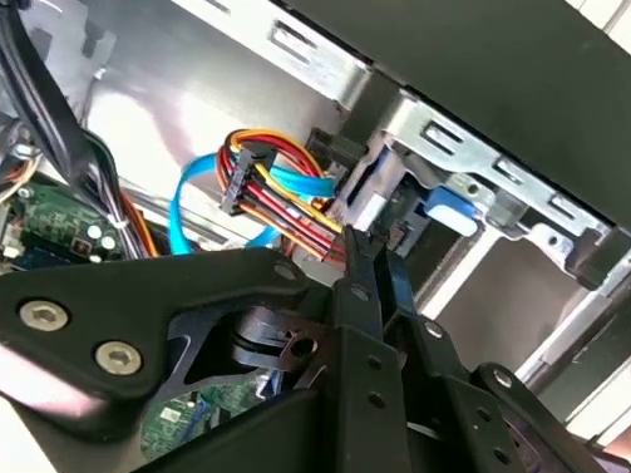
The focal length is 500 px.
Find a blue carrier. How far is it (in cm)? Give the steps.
Location: (447, 208)
Opposite edges: (428, 197), (477, 224)
Size in the image = √((477 - 428)² + (224 - 197)²) = 56 px
Actual size ≈ 1.8 cm
Distance = focal length × actual size / size in the image = 500 × 1.8 / 56 = 16.1 cm
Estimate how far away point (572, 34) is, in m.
0.122
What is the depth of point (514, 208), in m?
0.165
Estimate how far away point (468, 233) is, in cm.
16.0
